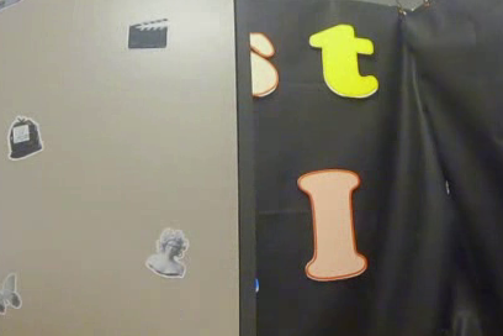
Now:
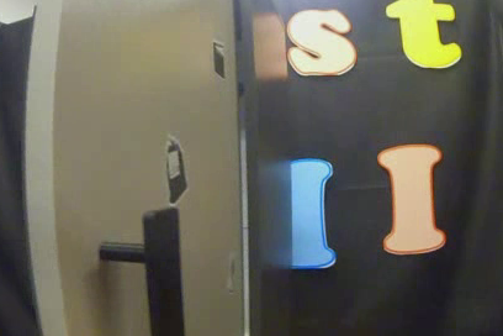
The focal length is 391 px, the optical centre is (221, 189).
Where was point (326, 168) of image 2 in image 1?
hidden
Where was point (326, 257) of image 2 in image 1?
hidden
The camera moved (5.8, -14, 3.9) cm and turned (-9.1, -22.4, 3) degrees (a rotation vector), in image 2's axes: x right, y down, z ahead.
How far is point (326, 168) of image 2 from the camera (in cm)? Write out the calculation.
In image 1: hidden, so can't triangulate
Depth by eye ≈ 95.0 cm
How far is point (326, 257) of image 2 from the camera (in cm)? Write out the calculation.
In image 1: hidden, so can't triangulate
Depth by eye ≈ 93.7 cm
